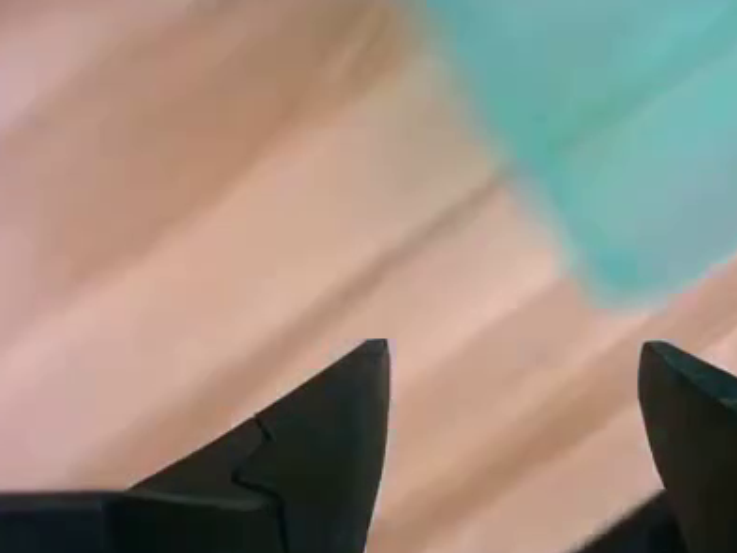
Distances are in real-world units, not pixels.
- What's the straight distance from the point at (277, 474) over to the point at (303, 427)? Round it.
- About 1 centimetre.
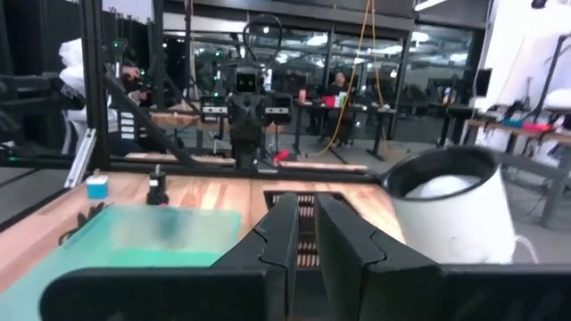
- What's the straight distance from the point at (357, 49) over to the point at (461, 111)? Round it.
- About 153 centimetres.
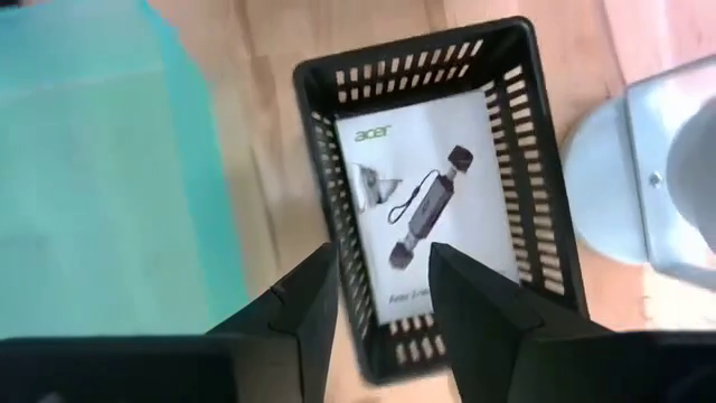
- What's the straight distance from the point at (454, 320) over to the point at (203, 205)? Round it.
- About 18 centimetres.
